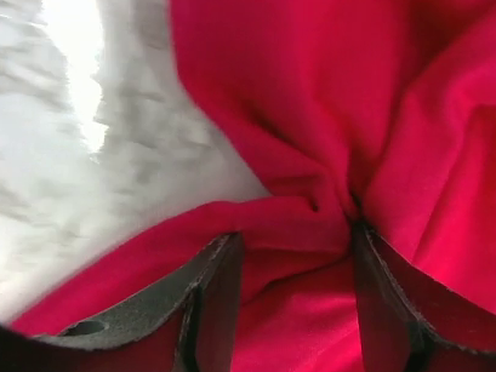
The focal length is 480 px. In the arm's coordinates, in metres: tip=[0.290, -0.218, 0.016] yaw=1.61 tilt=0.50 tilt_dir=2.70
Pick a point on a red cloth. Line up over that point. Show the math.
Red cloth: pixel (445, 58)
Spot straight below the gripper: (295, 238)
Error right in the picture ≈ 0.042 m
Error up in the picture ≈ 0.054 m
Picture right, in the arm's axes = (cos(yaw), sin(yaw)) = (cos(1.61), sin(1.61)) = (-0.039, 0.999)
Picture up, in the arm's axes = (-sin(yaw), cos(yaw)) = (-0.999, -0.039)
Move = error right × picture right + error up × picture up = 0.042 × (-0.039, 0.999) + 0.054 × (-0.999, -0.039) = (-0.056, 0.040) m
Target = tip + move = (0.290, -0.218) + (-0.056, 0.040) = (0.234, -0.178) m
Length of the move = √((-0.056)² + 0.040²) = 0.069 m
Lined up before moving (within 0.02 m)? 0.069 ≥ 0.02, so no
